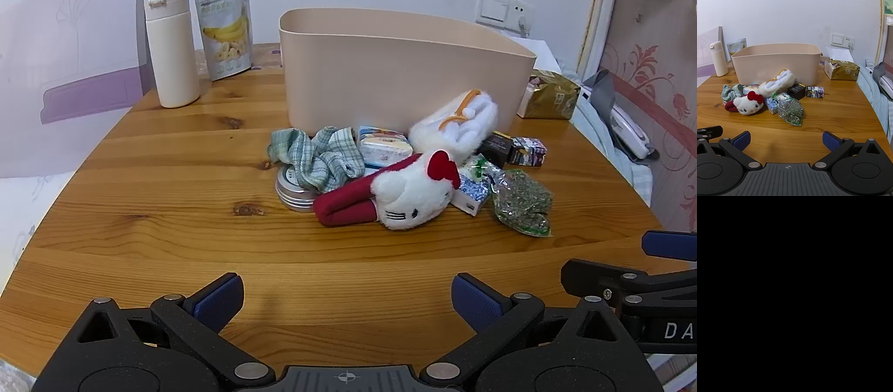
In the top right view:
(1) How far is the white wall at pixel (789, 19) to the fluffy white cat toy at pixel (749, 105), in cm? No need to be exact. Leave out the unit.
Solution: 63
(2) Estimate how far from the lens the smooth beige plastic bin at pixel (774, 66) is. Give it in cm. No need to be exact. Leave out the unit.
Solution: 31
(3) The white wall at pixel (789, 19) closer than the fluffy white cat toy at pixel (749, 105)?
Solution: no
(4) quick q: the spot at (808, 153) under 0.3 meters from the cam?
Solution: yes
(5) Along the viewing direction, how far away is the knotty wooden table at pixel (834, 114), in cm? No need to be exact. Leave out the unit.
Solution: 27
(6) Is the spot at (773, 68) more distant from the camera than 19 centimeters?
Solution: yes
